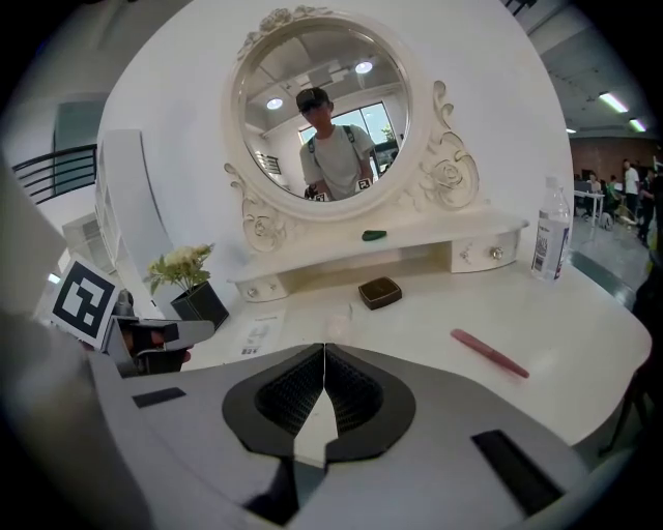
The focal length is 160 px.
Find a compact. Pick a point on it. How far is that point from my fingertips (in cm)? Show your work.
Where the fingertips would meet: pixel (320, 339), depth ≈ 10.7 cm
Compact: pixel (380, 292), depth ≈ 27.0 cm
Forward = object depth − fingertip depth = 27.0 − 10.7 = 16.3 cm
Right of the fingertips ≈ 9.8 cm
Down from the fingertips ≈ -0.6 cm
Total distance = √(forward² + right² + down²) = √(16.3² + 9.8² + (-0.6)²) = 19.0 cm
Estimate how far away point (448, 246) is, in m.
0.266
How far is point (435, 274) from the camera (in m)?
0.289
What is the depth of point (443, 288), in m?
0.246
